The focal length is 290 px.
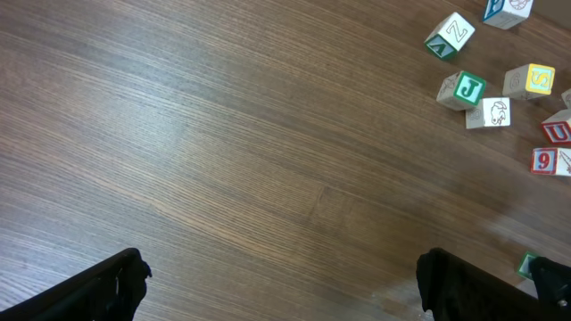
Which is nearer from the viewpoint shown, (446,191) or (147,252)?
(147,252)

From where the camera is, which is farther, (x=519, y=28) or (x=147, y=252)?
(x=519, y=28)

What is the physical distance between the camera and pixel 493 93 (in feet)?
1.12

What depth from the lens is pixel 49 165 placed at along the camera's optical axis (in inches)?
11.89

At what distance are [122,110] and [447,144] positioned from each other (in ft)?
1.20

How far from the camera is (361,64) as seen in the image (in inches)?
12.93

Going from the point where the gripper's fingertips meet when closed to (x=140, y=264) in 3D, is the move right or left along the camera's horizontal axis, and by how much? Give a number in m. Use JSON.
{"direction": "left", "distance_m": 0.046}

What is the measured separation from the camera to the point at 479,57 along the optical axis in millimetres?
340

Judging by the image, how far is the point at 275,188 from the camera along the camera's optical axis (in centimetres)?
32.1

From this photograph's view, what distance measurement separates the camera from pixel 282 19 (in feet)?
1.05

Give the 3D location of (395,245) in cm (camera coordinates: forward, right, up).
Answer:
(33.2, 12.6, -9.7)

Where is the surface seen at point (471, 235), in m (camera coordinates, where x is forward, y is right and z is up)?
(0.339, 0.219, -0.088)

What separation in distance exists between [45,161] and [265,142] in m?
0.23

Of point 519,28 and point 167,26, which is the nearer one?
point 167,26

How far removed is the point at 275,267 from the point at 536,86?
0.35m

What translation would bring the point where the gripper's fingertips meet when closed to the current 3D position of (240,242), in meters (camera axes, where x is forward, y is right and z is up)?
(0.223, -0.049, -0.055)

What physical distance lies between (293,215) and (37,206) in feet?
0.89

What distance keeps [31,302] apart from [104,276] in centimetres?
1.6

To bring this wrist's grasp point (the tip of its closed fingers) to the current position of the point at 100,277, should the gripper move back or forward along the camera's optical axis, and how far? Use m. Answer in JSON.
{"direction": "back", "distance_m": 0.021}

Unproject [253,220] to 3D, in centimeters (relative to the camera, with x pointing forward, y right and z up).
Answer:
(31.9, -3.6, -6.5)

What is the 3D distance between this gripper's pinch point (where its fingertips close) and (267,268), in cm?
24.2

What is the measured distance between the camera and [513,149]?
34.3cm

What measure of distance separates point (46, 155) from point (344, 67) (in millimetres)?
335

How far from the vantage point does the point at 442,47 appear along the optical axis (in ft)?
1.04

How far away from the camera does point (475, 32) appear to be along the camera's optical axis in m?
0.34
